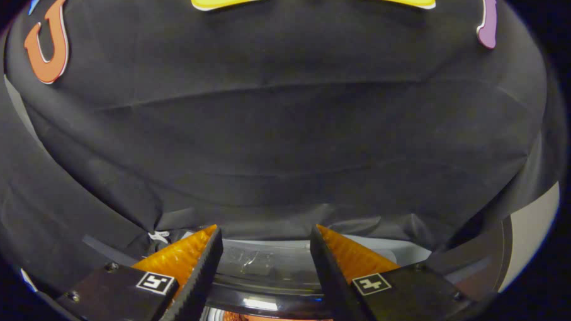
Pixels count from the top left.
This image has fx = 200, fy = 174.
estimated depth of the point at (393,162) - 54 cm
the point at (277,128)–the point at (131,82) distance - 34 cm
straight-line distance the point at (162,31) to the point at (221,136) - 30 cm
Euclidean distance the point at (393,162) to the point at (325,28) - 47 cm
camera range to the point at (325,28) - 24 cm
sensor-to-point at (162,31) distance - 22 cm
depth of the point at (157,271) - 7 cm
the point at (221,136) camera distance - 45 cm
